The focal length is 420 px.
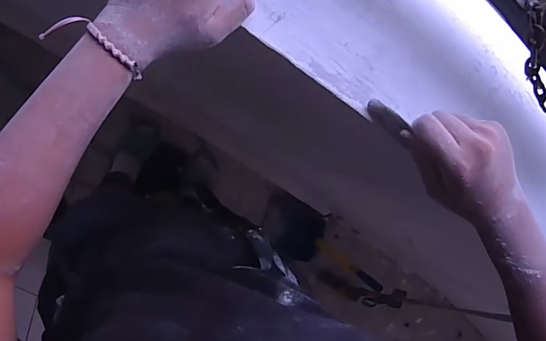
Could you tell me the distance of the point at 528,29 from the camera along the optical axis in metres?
0.286

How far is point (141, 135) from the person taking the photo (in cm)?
133.8

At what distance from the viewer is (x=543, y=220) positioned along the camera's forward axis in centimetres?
45.9

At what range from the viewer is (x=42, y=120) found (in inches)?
10.25

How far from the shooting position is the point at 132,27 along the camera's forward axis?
0.890 ft

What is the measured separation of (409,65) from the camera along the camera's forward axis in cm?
35.6
